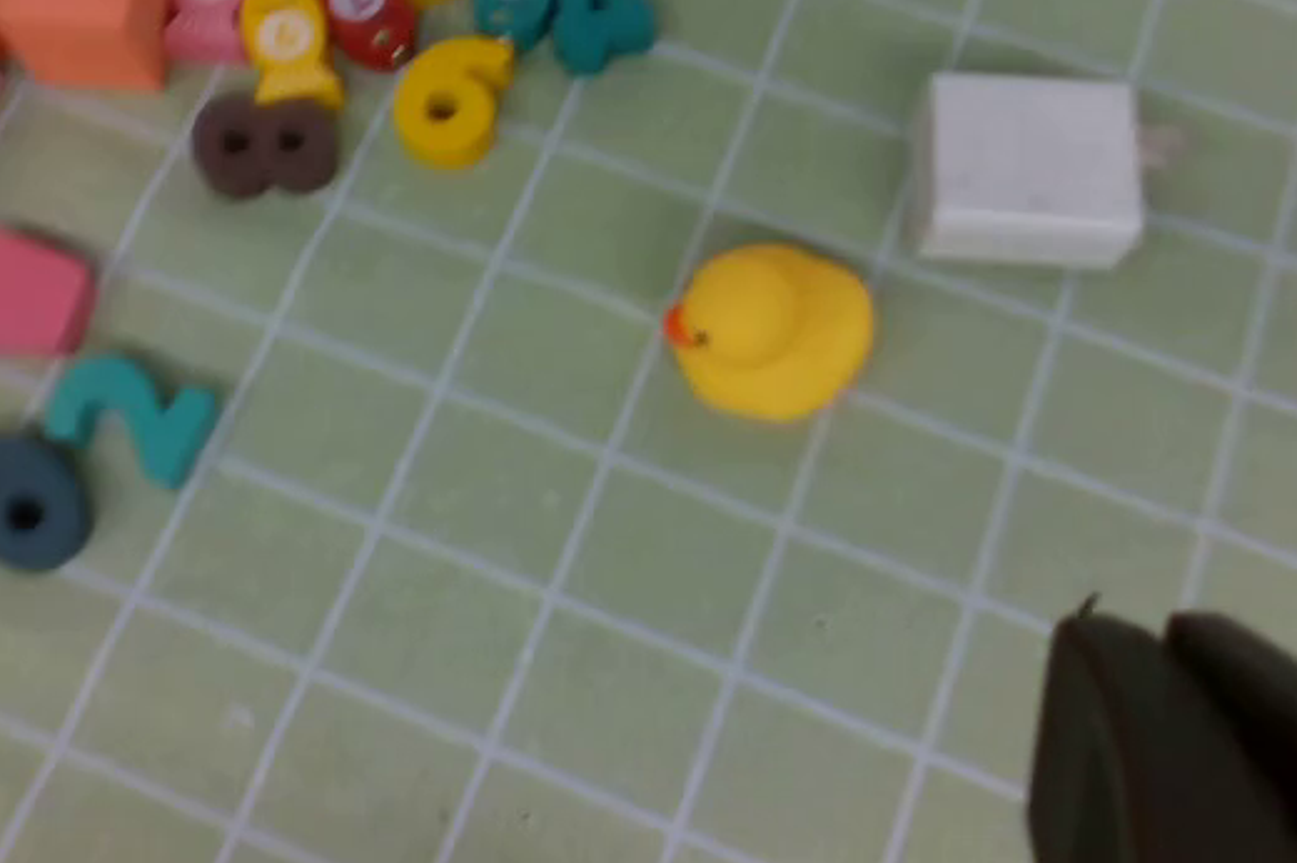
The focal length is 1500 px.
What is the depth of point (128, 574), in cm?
39.5
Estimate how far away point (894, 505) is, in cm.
40.5
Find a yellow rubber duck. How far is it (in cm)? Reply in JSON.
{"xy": [774, 330], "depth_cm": 38.4}
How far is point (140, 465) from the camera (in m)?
0.399
